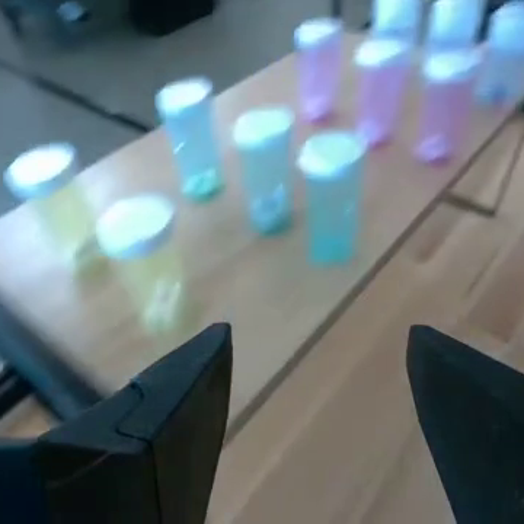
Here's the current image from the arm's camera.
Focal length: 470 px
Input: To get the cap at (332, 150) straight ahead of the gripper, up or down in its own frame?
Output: Move up.
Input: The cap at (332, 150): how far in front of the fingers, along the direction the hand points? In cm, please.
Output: Roughly 11.2 cm.
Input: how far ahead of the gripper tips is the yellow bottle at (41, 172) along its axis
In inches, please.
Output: Approximately 5.2 in.
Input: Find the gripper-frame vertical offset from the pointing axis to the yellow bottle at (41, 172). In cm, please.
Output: Move 2.0 cm up.
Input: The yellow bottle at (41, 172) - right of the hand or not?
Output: no
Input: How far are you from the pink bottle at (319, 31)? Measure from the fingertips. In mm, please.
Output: 271 mm, roughly.
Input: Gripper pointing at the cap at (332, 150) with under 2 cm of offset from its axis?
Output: no
